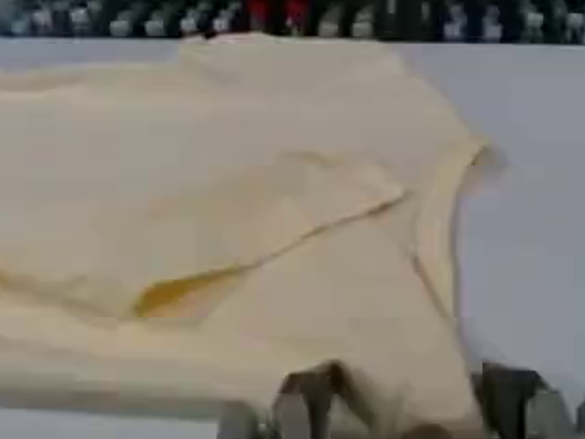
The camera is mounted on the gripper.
**Question:** Does point column 511, row 158 appear deeper in the image than point column 147, row 310? (Y/N)
**Answer:** Y

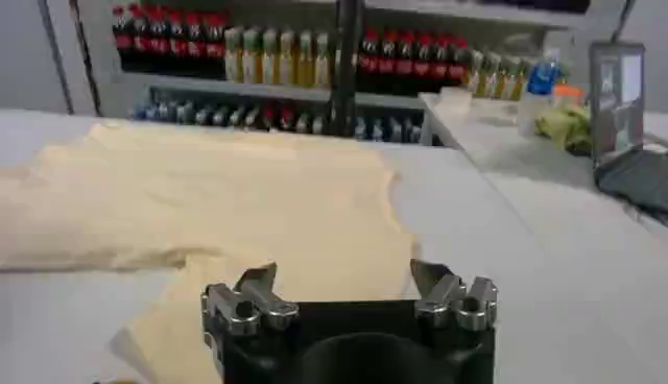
**Question:** Does point column 480, row 123 appear deeper in the image than point column 234, row 109? (Y/N)
**Answer:** N

